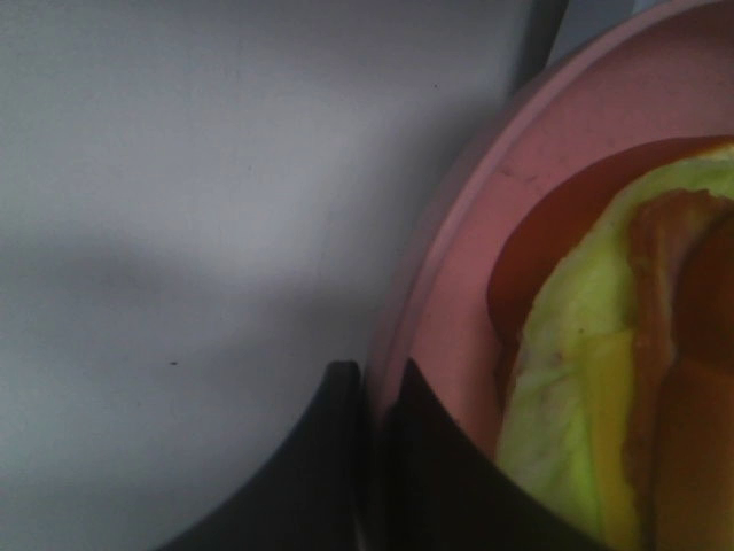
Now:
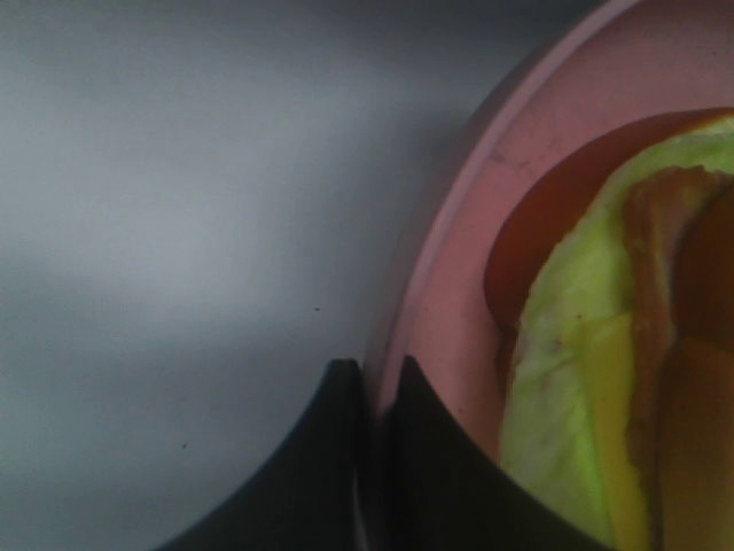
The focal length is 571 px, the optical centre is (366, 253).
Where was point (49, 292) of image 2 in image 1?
out of view
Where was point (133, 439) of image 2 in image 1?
out of view
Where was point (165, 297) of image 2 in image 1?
out of view
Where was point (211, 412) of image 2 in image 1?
[33, 532]
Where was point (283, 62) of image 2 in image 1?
[85, 55]
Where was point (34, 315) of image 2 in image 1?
out of view
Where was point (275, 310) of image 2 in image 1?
[115, 391]
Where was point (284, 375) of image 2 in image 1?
[140, 472]
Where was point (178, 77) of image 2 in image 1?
out of view
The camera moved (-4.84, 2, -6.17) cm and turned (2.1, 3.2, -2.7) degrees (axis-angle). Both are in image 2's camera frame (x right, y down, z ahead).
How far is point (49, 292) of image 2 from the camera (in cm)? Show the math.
Match in image 1: out of view, so can't triangulate
Estimated depth ≈ 18.0 cm
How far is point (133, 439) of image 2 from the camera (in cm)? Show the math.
Match in image 1: out of view, so can't triangulate
Estimated depth ≈ 20.2 cm
